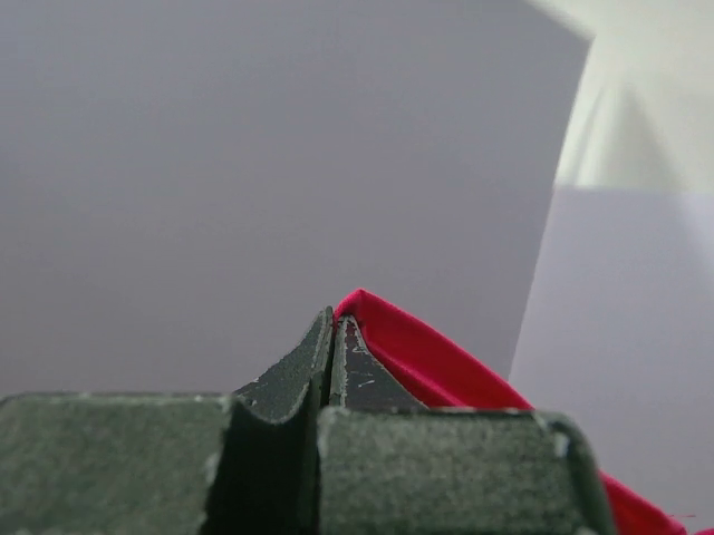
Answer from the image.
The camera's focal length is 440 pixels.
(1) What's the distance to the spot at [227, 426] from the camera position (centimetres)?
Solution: The spot at [227, 426] sits about 3.7 cm away.
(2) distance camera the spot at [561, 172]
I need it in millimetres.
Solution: I'd estimate 980 mm.
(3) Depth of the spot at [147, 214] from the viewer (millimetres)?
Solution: Maybe 602 mm.
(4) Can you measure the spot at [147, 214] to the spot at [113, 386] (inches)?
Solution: I get 10.2 in.
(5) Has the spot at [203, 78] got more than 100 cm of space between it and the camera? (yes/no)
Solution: no
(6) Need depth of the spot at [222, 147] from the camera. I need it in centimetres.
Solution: Estimated at 62.7 cm.
